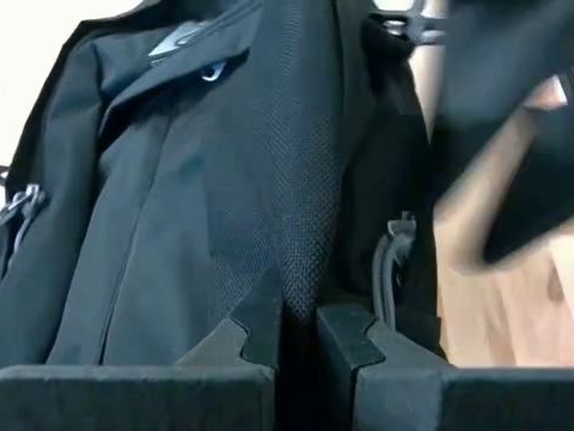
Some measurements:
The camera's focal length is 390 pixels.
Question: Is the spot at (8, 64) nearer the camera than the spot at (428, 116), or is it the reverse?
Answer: spot at (428, 116)

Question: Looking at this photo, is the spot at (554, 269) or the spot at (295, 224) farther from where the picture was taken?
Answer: spot at (554, 269)

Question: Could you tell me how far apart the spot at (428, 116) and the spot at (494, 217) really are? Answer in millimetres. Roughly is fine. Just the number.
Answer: 52

